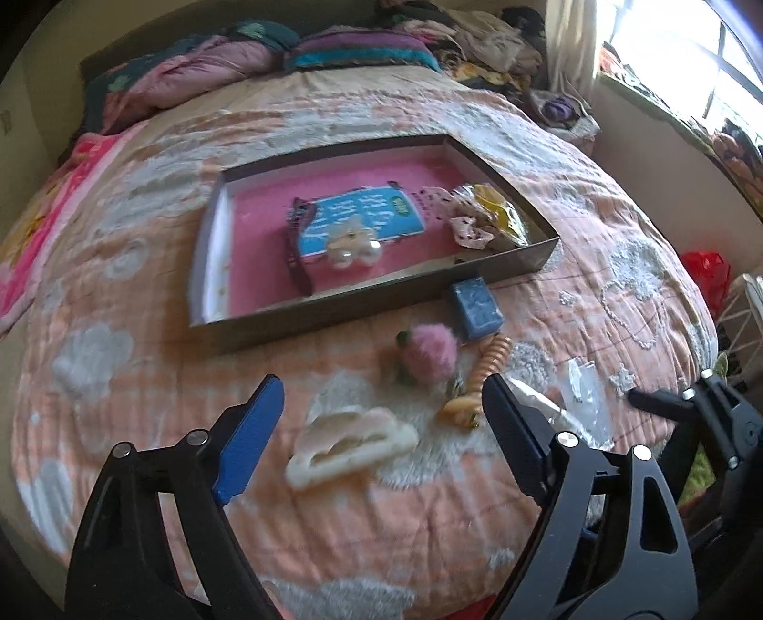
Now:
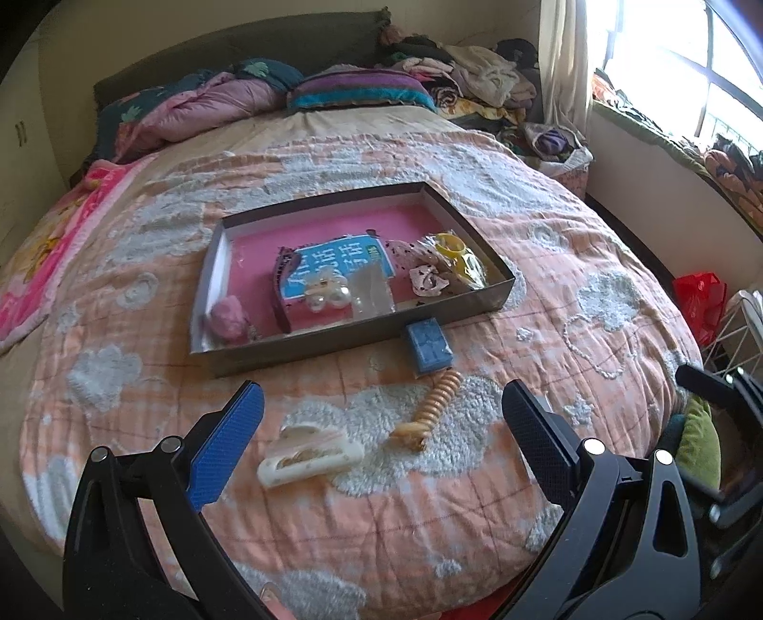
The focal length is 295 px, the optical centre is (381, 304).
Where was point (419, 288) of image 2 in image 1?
[465, 238]
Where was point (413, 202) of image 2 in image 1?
[434, 155]
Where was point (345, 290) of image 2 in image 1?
[375, 244]
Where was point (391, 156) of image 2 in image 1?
[402, 111]
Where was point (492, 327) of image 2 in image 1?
[535, 289]
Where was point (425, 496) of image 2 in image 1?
[480, 482]
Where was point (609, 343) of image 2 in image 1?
[642, 312]
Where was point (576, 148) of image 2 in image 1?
[582, 117]
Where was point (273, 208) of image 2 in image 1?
[279, 159]
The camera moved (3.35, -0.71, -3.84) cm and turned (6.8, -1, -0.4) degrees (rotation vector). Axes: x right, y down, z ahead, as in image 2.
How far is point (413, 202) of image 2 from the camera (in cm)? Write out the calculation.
Same point in image 1: (434, 155)
Lens distortion: too large to triangulate
Depth by eye ≈ 42.0 cm
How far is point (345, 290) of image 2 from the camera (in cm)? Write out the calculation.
Same point in image 1: (375, 244)
Lens distortion: small
Without the rotation = (375, 244) rotated by (-6.8, 1, 0.4) degrees = (381, 280)
Parallax in x = 381 - 345 = 36 px
Pixels from centre = 381 - 381 = 0 px
Depth = (focal length × move right - pixels from centre × move ahead) / parallax = (295 × 3.35 - 0 × (-3.84)) / 36 = (988.25 - 0) / 36 = 988.25 / 36 = 27.5 cm
